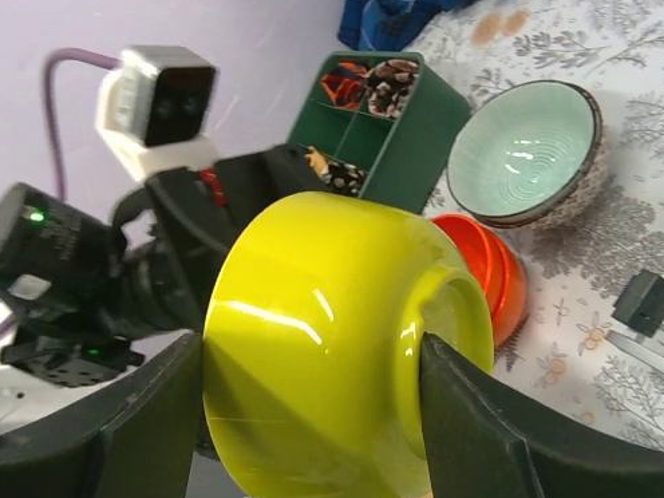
Tell me which of the green compartment tray located at 404,138 and the spot at 482,232 is more distant from the lens.
Answer:
the green compartment tray located at 404,138
camera to the lime green bowl located at 331,285 distance pls
I need it in mm. No need to be exact.
Answer:
about 140mm
what depth is the spot at 640,344 at
I need it in mm. No need to be exact.
Answer:
about 322mm
Are the camera and the spot at 581,257 less than 720mm apart? Answer yes or no.
Answer:
yes
